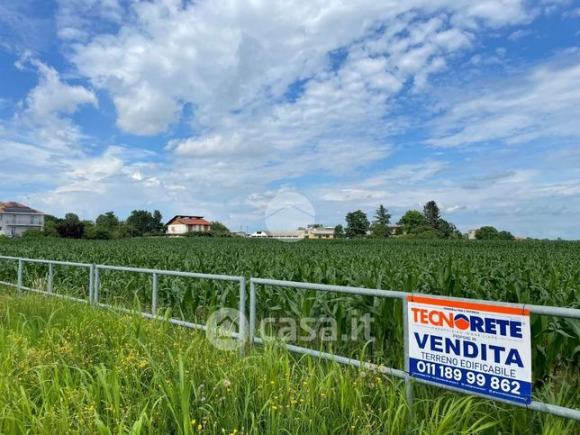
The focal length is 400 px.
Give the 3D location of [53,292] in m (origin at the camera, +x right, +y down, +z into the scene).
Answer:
(-5.88, 1.86, 10.06)

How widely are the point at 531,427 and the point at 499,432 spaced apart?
0.33 metres

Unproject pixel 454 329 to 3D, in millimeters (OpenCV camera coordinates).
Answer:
(1280, 870, 3150)

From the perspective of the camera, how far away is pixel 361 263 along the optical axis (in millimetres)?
13164

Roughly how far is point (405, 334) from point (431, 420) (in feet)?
2.25

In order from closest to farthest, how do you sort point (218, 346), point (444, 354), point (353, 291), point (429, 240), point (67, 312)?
point (444, 354) < point (353, 291) < point (218, 346) < point (67, 312) < point (429, 240)

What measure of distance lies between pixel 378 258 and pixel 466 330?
1302 cm

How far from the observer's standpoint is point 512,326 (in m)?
2.88

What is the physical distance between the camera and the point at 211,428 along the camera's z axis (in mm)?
2975

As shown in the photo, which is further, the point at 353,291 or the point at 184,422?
the point at 353,291

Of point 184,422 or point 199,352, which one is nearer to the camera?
point 184,422

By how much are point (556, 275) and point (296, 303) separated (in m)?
5.55

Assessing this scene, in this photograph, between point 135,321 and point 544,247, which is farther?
point 544,247

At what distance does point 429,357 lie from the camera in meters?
3.33

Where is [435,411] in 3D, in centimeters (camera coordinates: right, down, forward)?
(117, 156, 327)

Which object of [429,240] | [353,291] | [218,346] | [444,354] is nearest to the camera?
[444,354]

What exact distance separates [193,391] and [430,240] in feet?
192

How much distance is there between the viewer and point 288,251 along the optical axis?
21.3 metres

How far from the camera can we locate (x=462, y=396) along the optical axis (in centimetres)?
354

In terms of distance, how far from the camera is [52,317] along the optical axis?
5.52 metres

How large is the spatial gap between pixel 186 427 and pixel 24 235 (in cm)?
8057

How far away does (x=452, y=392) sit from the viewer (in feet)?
11.1

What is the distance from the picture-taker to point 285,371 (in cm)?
361
